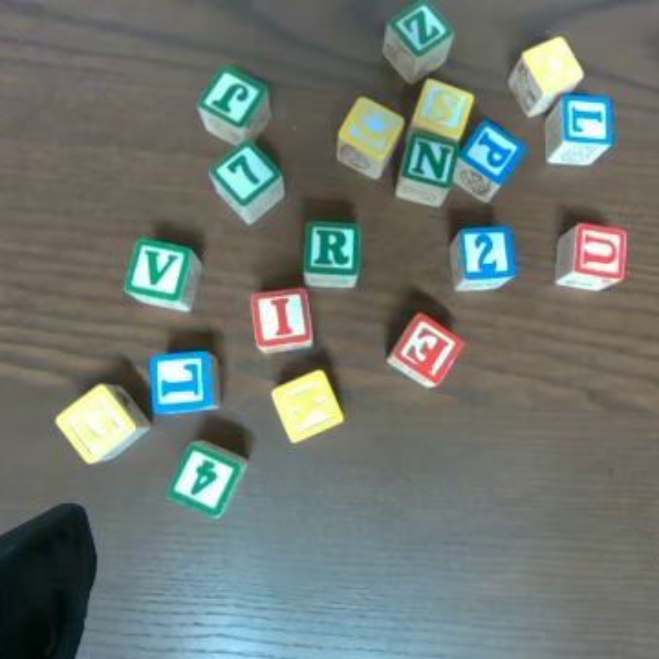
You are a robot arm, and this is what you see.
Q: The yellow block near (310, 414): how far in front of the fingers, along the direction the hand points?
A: 19.2 cm
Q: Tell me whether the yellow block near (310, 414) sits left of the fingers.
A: yep
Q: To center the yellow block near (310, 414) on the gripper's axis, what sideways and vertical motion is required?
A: 3.3 cm to the left, then 10.7 cm down
